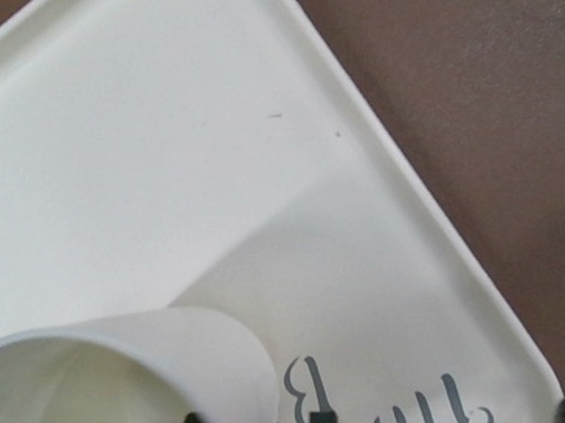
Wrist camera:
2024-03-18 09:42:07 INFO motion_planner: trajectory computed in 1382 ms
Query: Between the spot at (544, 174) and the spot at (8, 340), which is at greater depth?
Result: The spot at (544, 174)
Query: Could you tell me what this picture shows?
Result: A white cup lies on its side on a white tray with some dark lettering, which rests on a brown surface.
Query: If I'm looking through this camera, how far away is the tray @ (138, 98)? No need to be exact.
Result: Approx. 21 cm
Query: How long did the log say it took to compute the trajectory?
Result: The log says it took 1382 ms.
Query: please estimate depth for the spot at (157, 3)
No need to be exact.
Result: Approx. 20 cm
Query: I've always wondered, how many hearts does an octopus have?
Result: An octopus has three hearts.
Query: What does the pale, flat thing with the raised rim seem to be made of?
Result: It looks like it's made of smooth plastic.
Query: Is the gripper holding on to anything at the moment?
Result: It doesn't appear to be holding anything, though only small dark tips show at the bottom edge, so it's hard to be certain.
